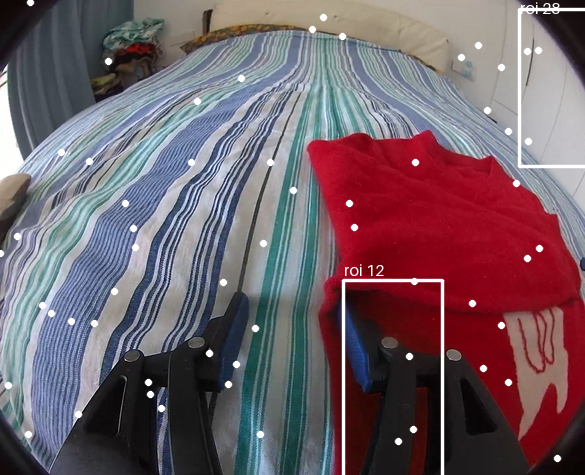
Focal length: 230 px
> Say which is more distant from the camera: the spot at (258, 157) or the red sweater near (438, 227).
the spot at (258, 157)
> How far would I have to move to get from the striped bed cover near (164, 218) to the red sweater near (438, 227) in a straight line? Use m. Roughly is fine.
~0.19 m
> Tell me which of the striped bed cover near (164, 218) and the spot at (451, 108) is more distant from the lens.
the spot at (451, 108)
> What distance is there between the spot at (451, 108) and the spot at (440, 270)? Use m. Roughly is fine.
~0.87 m
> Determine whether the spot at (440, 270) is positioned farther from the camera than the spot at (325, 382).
yes
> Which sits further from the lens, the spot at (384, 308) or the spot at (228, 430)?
the spot at (384, 308)
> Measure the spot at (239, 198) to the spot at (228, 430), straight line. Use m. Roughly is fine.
~0.14 m
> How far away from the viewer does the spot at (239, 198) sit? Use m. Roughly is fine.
~0.15 m
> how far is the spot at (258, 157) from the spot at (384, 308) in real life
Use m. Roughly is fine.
~0.16 m
